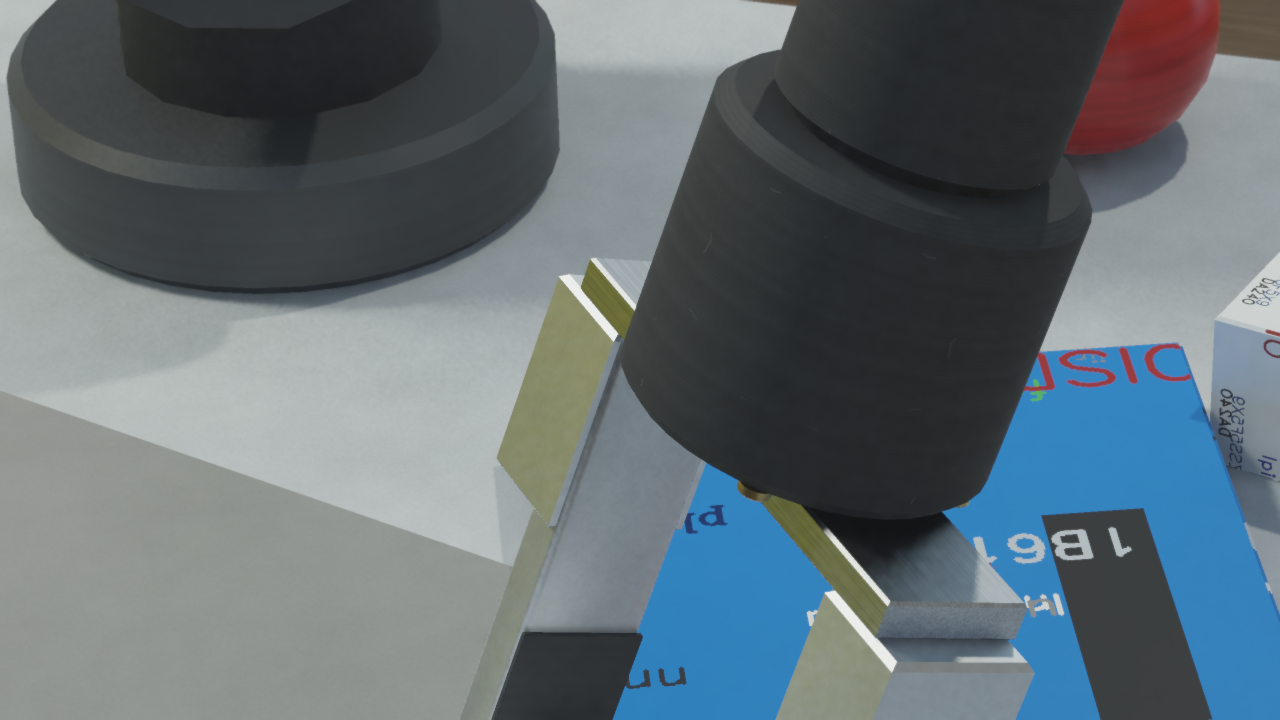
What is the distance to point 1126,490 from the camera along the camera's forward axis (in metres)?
0.94

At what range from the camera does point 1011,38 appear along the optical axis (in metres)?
0.57

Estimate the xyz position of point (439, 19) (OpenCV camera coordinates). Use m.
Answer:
(-0.050, -0.085, 1.091)

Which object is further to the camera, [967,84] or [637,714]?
[637,714]

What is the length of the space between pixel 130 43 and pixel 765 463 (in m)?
0.51

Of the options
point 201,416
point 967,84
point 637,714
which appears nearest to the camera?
point 967,84

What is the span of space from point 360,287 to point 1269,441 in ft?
0.75

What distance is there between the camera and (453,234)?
106.5 cm

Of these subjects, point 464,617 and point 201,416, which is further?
point 201,416

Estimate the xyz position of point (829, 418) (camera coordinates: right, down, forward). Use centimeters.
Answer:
(2.6, 0.8, 58.9)

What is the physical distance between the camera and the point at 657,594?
0.92 meters

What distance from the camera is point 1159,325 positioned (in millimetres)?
1036

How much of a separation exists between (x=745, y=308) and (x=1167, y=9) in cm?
50.3

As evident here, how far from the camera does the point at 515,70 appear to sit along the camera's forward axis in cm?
108.0

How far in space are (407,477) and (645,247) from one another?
0.376ft

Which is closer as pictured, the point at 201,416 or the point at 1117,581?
the point at 1117,581

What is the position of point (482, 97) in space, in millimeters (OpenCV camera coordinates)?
(-39, -64, 1069)

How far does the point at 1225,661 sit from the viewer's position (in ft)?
2.92

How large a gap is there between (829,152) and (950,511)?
36.2 cm

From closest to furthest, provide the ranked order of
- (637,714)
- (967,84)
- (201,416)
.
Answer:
(967,84), (637,714), (201,416)

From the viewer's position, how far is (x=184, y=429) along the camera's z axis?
1009 mm

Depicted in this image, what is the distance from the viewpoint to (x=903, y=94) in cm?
57.6

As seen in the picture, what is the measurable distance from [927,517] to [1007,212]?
1.85 inches
